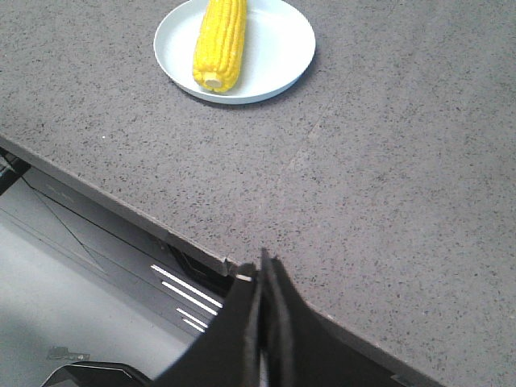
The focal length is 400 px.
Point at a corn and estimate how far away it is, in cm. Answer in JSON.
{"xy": [220, 43], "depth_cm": 41.3}
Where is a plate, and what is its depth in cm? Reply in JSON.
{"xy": [278, 56], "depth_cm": 46.9}
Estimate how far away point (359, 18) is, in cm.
51.7
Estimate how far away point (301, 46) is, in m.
0.47
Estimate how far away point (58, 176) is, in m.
0.40
